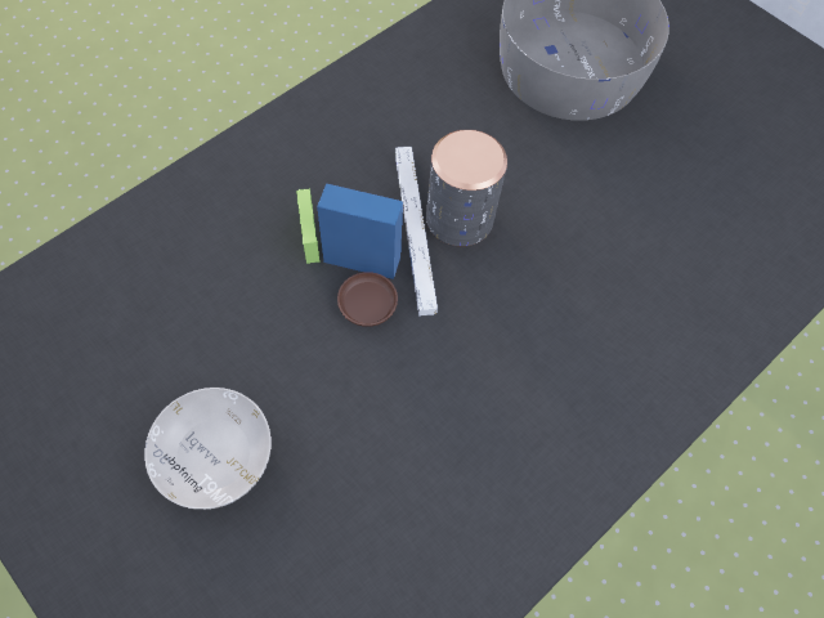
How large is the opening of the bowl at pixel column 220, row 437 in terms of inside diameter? 11.0cm
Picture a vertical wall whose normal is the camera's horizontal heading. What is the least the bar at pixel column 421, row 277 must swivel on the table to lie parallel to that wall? 83 degrees
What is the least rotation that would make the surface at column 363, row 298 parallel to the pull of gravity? 90 degrees
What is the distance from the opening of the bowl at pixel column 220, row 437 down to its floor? 2.4cm
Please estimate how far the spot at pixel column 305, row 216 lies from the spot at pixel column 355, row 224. 8.3cm
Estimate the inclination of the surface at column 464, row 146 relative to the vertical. 90 degrees
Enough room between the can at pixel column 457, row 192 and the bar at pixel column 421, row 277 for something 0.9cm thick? no
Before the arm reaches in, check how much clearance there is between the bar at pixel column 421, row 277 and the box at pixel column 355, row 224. 1.1cm
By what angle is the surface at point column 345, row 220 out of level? 89 degrees
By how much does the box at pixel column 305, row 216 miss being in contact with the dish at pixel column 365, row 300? 4.1cm
